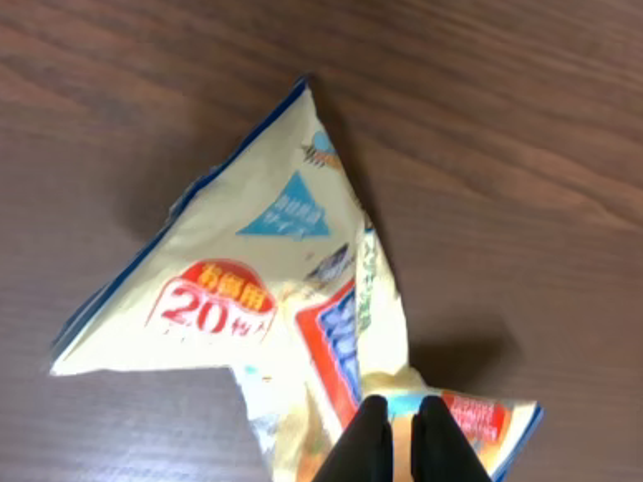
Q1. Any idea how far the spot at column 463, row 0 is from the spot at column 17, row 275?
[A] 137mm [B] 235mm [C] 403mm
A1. [B]

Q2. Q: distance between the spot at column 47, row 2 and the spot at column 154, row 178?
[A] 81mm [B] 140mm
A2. [A]

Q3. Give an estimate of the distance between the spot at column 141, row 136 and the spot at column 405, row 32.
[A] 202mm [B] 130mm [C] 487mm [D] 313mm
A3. [B]

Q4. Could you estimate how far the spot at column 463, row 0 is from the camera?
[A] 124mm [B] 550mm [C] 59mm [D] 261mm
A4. [D]

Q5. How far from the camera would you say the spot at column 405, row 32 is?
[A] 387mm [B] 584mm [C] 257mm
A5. [C]

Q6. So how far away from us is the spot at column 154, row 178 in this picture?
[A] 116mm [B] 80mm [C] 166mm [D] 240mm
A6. [D]

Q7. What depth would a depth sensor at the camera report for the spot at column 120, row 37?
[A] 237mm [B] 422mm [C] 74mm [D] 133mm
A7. [A]

